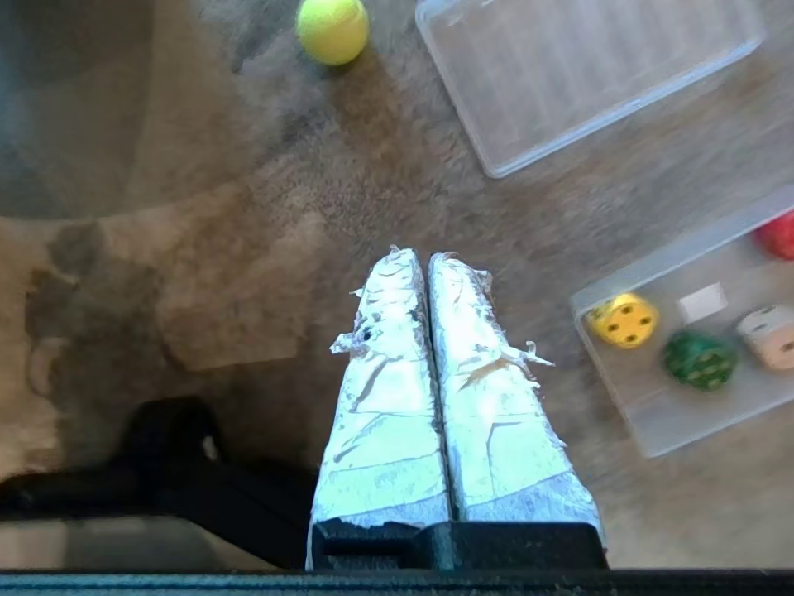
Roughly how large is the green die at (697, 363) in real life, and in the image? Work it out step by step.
Actual size ~ 5.5 cm
Opposite edges: (689, 385), (708, 335)
Apparent size = sqrt((708 - 689)**2 + (385 - 335)**2) = 53 px
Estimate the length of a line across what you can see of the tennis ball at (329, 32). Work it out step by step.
Actual size ~ 6.7 cm
Opposite edges: (297, 32), (368, 32)
Apparent size = 368 - 297 = 71 px
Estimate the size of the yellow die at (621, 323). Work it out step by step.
Actual size ~ 6.0 cm
Opposite edges: (599, 335), (654, 307)
Apparent size = sqrt((654 - 599)**2 + (335 - 307)**2) = 62 px
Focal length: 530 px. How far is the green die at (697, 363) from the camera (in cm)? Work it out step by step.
Distance from the camera = focal length * actual size / apparent size = 530 * 5.5 / 53 = 55.0 cm
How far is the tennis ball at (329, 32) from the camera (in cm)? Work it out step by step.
Distance from the camera = focal length * actual size / apparent size = 530 * 6.7 / 71 = 50.0 cm
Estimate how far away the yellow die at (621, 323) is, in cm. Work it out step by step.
Distance from the camera = focal length * actual size / apparent size = 530 * 6.0 / 62 = 51.3 cm
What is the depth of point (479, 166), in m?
0.554
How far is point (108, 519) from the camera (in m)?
0.431
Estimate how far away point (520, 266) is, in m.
0.578
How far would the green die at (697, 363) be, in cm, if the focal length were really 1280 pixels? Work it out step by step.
Distance from the camera = focal length * actual size / apparent size = 1280 * 5.5 / 53 = 132.8 cm
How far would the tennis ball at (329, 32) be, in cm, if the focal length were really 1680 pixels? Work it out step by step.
Distance from the camera = focal length * actual size / apparent size = 1680 * 6.7 / 71 = 158.5 cm
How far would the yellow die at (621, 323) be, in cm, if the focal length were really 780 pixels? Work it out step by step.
Distance from the camera = focal length * actual size / apparent size = 780 * 6.0 / 62 = 75.5 cm
